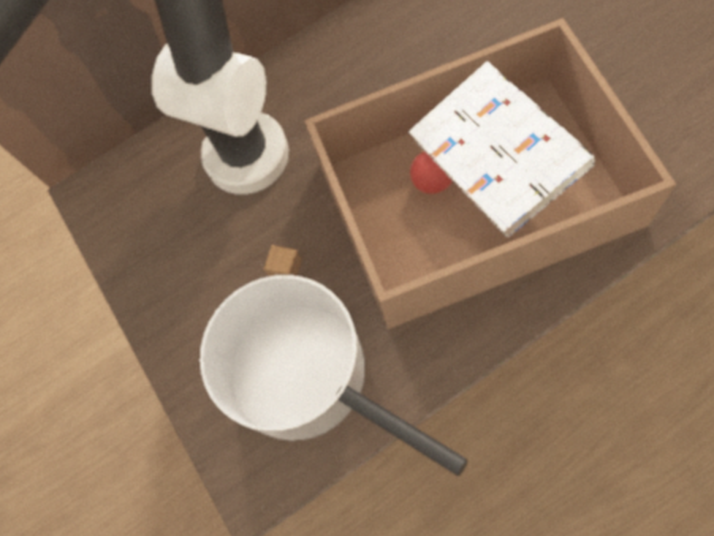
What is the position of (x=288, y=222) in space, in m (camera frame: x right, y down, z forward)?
(-0.106, -0.072, 0.999)

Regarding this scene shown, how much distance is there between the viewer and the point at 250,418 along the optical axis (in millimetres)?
885

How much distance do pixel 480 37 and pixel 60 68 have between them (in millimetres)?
678

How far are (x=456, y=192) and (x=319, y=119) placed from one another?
23.6 centimetres

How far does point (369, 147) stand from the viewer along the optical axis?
1.024 metres

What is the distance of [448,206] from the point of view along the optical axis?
0.970 metres

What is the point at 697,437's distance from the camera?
4.848 feet

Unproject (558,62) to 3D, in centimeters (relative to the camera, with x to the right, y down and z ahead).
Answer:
(30.4, -31.1, 97.7)

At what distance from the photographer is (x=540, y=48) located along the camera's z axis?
0.957 meters

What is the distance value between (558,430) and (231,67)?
44.99 inches

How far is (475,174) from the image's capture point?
865 millimetres

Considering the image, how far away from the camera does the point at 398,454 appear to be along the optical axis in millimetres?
1547

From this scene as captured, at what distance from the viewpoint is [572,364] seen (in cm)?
157.5

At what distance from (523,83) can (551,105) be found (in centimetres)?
5.7

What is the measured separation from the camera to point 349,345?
2.975 ft

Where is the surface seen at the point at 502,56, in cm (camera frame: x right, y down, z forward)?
(21.2, -30.9, 94.1)
